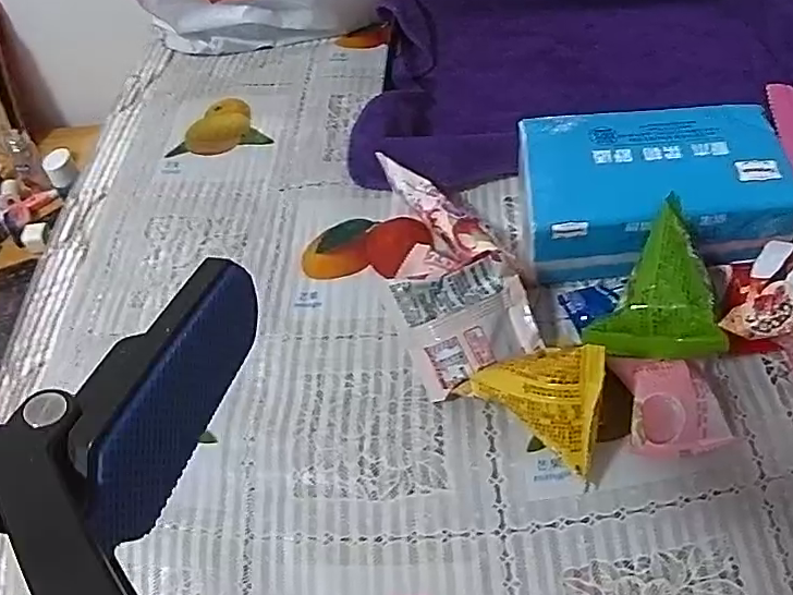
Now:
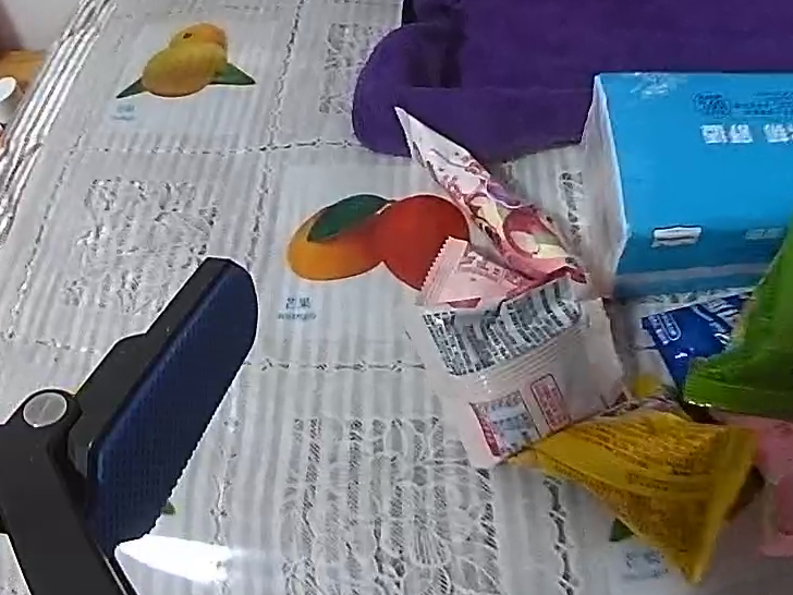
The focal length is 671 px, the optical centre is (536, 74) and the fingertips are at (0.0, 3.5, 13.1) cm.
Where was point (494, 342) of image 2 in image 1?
[439, 305]
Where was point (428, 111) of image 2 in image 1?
[401, 154]
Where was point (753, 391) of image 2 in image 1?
[628, 338]
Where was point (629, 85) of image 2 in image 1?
[542, 125]
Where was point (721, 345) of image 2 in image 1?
[611, 310]
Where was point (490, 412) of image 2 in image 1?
[437, 353]
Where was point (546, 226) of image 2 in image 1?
[483, 229]
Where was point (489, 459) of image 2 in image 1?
[441, 393]
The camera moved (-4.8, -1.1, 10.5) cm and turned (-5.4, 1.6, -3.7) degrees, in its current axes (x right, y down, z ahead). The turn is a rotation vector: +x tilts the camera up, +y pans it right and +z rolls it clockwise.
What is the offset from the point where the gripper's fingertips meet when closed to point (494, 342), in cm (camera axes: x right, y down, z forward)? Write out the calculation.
In image 1: (439, 305)
Lens distortion: small
Without the rotation = (439, 305) rotated by (5.4, -1.6, 3.7) degrees = (410, 230)
Disparity in y = 230 − 342 = -112 px
Pixels from centre = 230 − 74 = 156 px
Depth = (focal length × move down − pixels from centre × move ahead) ÷ disparity = (671 × (-1.1) − 156 × 10.5) ÷ (-112) = (-738.1 − 1638) ÷ (-112) = -2376.1 ÷ (-112) = 21.2 cm
Right of the camera ≈ -1.4 cm
Down from the camera ≈ 9.0 cm
Offset = (right, down, depth) − fingertips = (-1.4, 9.0, 21.2) − (0.0, 3.5, 13.1) = (-1.4, 5.5, 8.1) cm
Would closing now pinch that exact spot? no
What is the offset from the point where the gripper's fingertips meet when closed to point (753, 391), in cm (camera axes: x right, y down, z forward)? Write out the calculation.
In image 1: (628, 338)
Lens distortion: too large to triangulate
Depth by eye ≈ 20.6 cm
Right of the camera ≈ 7.5 cm
Down from the camera ≈ 11.0 cm
Offset = (right, down, depth) − fingertips = (7.5, 11.0, 20.6) − (0.0, 3.5, 13.1) = (7.5, 7.5, 7.5) cm
Would closing now pinch that exact spot? no
